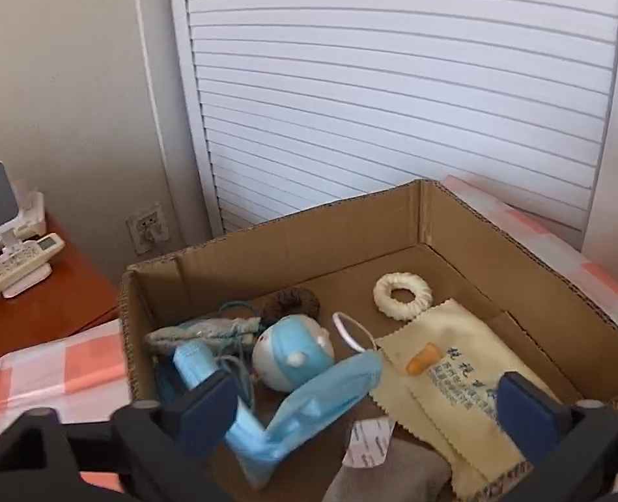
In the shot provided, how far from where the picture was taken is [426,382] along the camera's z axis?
28.7 centimetres

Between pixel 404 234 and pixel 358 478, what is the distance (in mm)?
243

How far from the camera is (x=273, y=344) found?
28.2cm

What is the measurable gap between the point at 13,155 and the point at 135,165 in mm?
258

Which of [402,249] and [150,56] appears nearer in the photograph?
[402,249]

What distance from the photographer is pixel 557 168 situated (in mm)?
442

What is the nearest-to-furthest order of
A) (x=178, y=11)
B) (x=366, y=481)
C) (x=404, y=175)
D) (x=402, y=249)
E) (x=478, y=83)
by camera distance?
(x=366, y=481) → (x=402, y=249) → (x=478, y=83) → (x=404, y=175) → (x=178, y=11)

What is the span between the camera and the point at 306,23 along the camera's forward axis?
604 millimetres

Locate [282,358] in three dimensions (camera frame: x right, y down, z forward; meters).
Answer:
(-0.016, 0.061, 0.275)

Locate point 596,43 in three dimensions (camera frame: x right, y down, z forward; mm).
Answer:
(252, -191, 351)

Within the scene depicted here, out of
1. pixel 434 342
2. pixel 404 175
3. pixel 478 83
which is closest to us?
pixel 434 342

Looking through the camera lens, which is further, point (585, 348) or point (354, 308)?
point (354, 308)

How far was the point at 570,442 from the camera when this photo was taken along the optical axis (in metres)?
0.075

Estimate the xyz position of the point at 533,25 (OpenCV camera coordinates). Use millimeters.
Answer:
(206, -218, 390)

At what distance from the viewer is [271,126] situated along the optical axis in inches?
29.96

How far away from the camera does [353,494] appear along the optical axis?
0.673 ft

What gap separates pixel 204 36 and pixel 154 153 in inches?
10.56

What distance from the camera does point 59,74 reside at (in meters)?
0.737

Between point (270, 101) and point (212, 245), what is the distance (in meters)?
0.447

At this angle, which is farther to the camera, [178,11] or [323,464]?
[178,11]

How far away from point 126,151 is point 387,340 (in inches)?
29.44

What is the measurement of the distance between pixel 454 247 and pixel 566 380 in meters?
0.146

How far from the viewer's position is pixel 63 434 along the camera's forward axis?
0.271 ft
